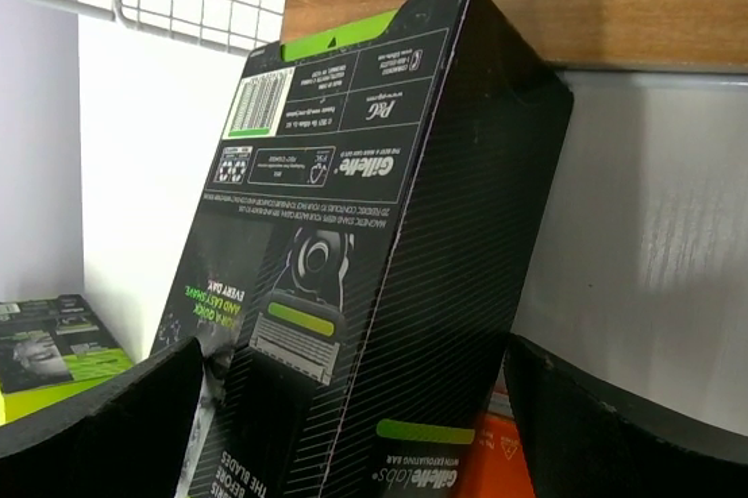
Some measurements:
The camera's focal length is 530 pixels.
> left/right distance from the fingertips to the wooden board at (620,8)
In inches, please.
2.6 inches right
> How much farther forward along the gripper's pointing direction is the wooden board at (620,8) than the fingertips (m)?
0.050 metres
